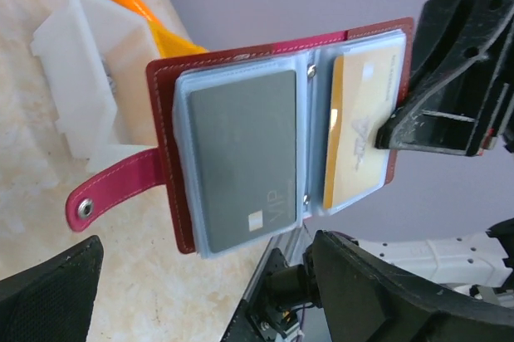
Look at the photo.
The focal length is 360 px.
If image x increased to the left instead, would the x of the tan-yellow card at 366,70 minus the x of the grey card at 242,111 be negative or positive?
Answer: negative
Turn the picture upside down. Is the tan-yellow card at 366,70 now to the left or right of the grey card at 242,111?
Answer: left
